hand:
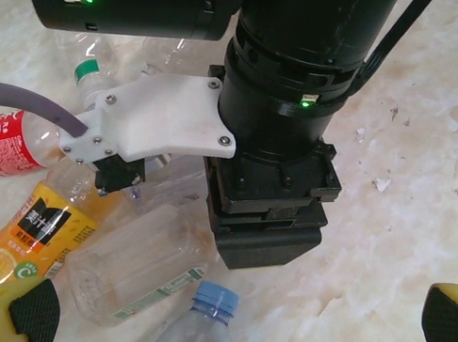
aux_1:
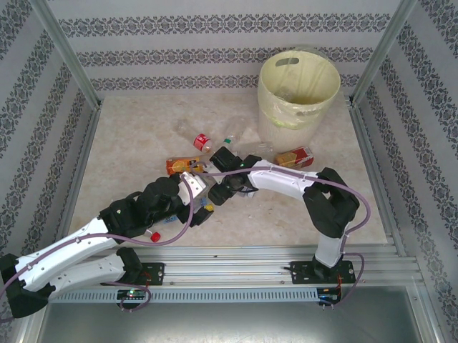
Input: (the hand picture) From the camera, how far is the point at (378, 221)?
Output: approximately 12.0 inches
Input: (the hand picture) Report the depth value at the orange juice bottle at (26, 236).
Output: approximately 11.4 inches
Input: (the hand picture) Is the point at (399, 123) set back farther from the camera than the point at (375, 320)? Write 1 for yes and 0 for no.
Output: 1
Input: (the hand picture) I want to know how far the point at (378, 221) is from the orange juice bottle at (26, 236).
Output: approximately 11.1 inches
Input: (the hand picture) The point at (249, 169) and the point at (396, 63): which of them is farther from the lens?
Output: the point at (396, 63)
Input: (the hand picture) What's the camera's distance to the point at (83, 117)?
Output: approximately 6.5 inches
